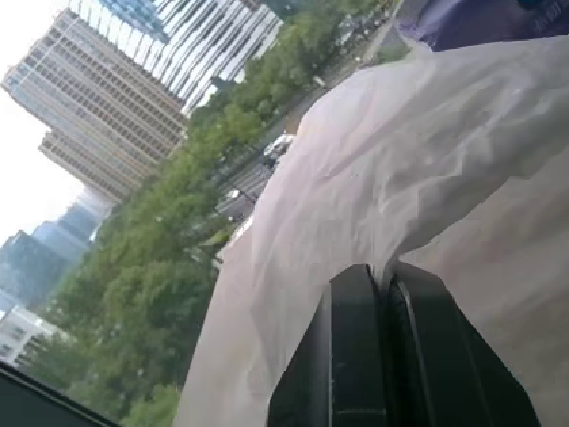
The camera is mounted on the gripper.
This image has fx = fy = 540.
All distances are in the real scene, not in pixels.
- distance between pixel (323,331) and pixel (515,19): 25.8 cm
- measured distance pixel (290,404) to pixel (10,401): 89.7 cm
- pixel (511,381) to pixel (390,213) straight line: 4.8 cm
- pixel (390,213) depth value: 10.6 cm
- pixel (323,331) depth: 7.2 cm
